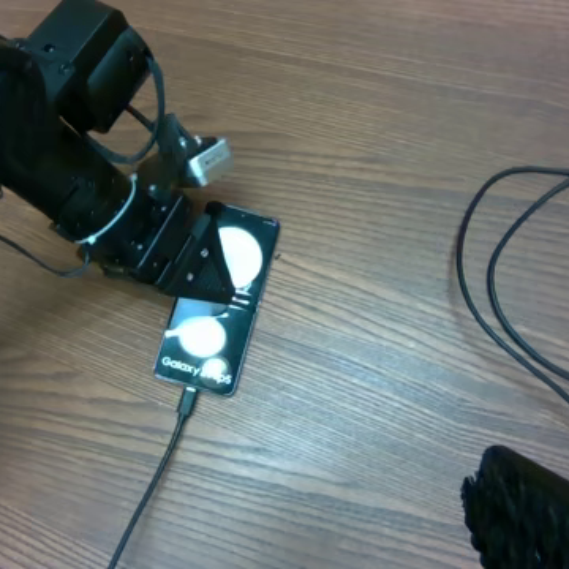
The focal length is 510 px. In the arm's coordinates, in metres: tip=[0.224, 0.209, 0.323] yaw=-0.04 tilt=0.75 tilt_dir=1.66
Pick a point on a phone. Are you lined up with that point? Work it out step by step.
Phone: pixel (207, 334)
Going straight down, the gripper lands at: (280, 455)
Offset right in the image ≈ -0.059 m
Offset up in the image ≈ 0.098 m
Image right, in the arm's axes = (cos(yaw), sin(yaw)) = (cos(-0.04), sin(-0.04)) = (0.999, -0.040)
Image up, in the arm's axes = (-sin(yaw), cos(yaw)) = (0.040, 0.999)
Move = offset right × image right + offset up × image up = -0.059 × (0.999, -0.040) + 0.098 × (0.040, 0.999) = (-0.055, 0.100) m
New position = tip + move = (0.224, 0.209) + (-0.055, 0.100) = (0.169, 0.309) m
Distance to move = √((-0.055)² + 0.100²) = 0.114 m
Lined up (within 0.02 m)? 0.114 ≥ 0.02, so no
